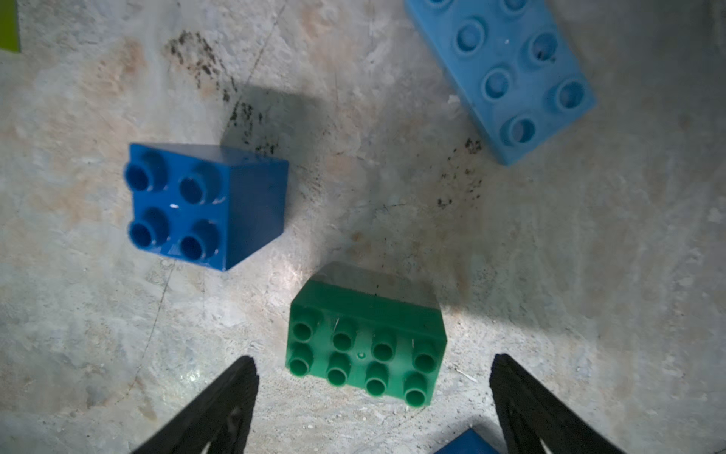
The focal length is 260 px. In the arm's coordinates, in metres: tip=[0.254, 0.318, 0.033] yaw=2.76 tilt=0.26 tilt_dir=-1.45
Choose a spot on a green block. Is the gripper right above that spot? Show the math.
Green block: pixel (364, 341)
Spot straight below the gripper: (372, 360)
Error right in the image ≈ -0.004 m
Error up in the image ≈ 0.005 m
Image right, in the arm's axes = (cos(yaw), sin(yaw)) = (cos(2.76), sin(2.76)) = (-0.928, 0.372)
Image up, in the arm's axes = (-sin(yaw), cos(yaw)) = (-0.372, -0.928)
Move = error right * image right + error up * image up = -0.004 * (-0.928, 0.372) + 0.005 * (-0.372, -0.928) = (0.002, -0.006) m
New position = tip + move = (0.254, 0.318) + (0.002, -0.006) = (0.256, 0.312) m
Distance to move = sqrt(0.002^2 + (-0.006)^2) = 0.006 m
Lined up (within 0.02 m)? 0.006 < 0.02, so yes
